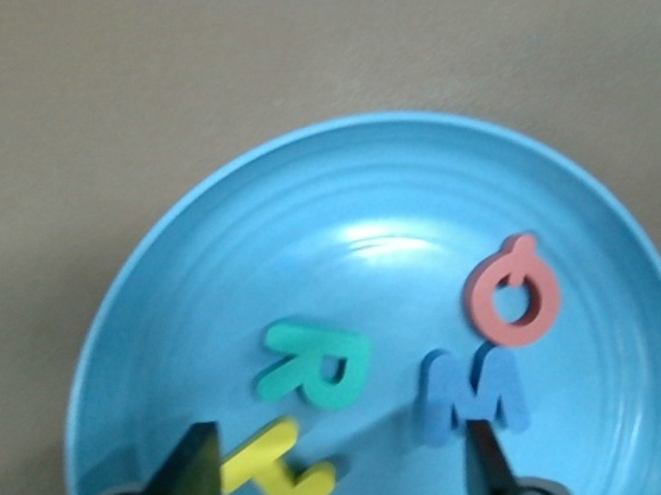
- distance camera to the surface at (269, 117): 0.18 metres
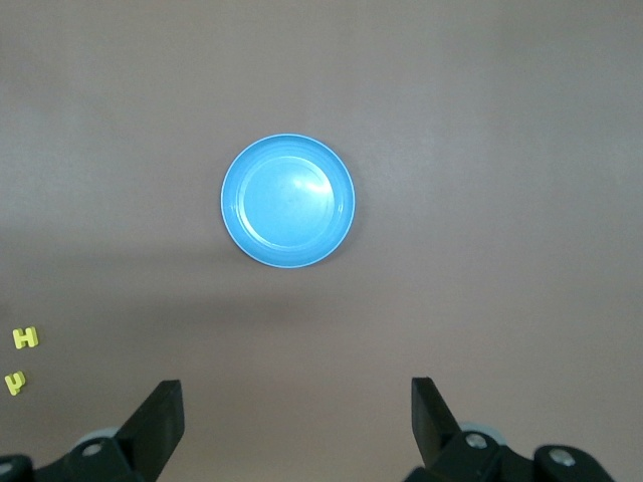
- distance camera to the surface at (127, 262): 0.61 metres
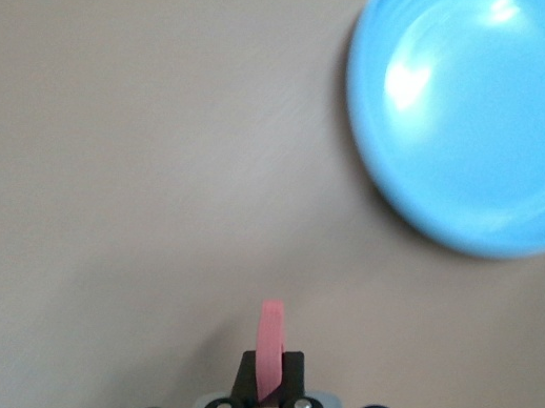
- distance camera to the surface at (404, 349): 0.25 metres
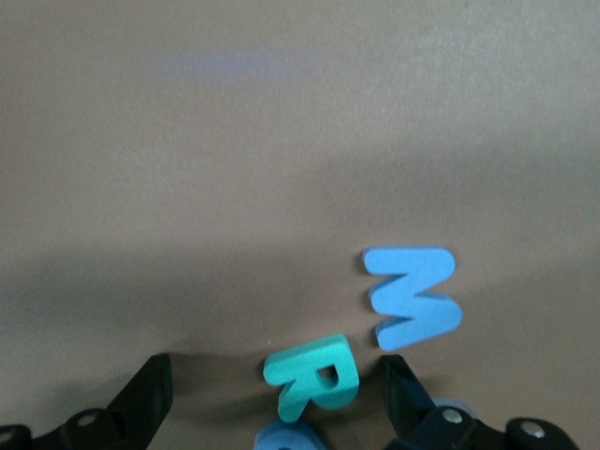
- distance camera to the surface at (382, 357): 0.14 metres
